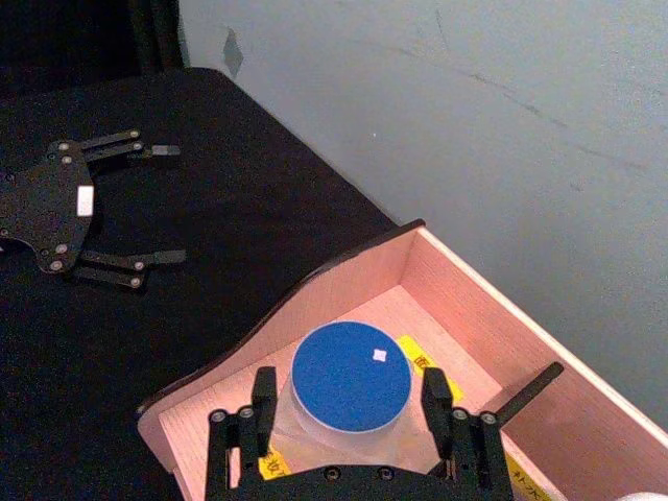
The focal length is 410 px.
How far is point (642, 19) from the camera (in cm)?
22.2
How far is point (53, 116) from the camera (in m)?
0.56
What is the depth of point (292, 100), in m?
0.55
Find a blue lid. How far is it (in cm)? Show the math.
Pixel: (351, 373)
Opposite edges: (292, 376), (409, 376)
Span in the image = 409 - 292 = 117 px
Real span ~ 5.0 cm
Depth = focal length * real span / span in the image = 410 * 5.0 / 117 = 17.5 cm
